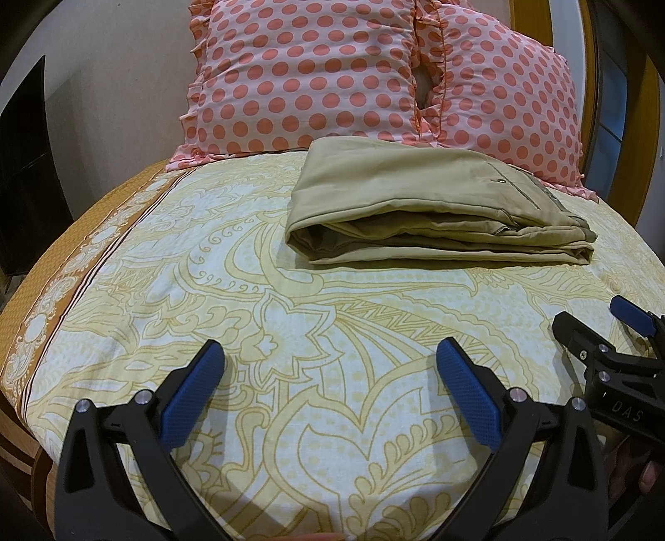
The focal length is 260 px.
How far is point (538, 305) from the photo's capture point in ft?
0.48

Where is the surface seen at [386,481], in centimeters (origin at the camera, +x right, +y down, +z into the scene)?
(2.5, 9.1, 8.5)

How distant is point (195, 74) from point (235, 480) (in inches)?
26.70

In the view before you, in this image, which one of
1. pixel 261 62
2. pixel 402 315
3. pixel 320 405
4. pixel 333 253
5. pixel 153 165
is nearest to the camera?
pixel 320 405

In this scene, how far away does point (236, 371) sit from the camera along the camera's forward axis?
12.8 centimetres

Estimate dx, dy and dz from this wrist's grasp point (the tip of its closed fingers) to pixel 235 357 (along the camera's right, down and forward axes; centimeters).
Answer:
(-5.4, 1.1, 0.3)

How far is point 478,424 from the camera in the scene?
0.231 ft

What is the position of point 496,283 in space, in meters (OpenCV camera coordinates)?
(0.125, 0.006, 0.166)

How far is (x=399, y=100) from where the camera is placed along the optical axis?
0.36 meters

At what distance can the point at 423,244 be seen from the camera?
18.3 cm

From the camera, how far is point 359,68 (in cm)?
33.1

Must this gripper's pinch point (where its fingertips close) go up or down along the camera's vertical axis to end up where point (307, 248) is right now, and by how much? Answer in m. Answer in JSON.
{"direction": "up", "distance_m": 0.055}

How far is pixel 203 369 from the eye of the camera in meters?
0.10

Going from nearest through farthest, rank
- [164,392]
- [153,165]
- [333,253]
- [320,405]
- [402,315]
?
[164,392] → [320,405] → [402,315] → [333,253] → [153,165]

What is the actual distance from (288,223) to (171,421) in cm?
15.1

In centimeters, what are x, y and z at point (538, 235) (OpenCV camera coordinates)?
(19.1, -3.7, 17.8)

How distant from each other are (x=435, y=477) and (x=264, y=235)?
21.2 cm

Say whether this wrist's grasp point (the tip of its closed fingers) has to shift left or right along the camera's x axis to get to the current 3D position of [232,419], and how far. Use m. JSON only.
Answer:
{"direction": "left", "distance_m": 0.049}

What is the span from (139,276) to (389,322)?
0.683 feet

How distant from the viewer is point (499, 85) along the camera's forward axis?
29.8 cm

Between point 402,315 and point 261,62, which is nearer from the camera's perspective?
point 402,315

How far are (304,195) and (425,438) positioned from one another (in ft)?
0.68

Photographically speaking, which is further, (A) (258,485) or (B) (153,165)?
(B) (153,165)

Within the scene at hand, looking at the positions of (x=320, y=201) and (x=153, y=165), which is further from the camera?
(x=153, y=165)

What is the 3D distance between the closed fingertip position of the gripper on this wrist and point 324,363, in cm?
1.3

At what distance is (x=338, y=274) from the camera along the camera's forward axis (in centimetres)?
18.1

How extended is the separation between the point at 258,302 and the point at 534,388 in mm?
182
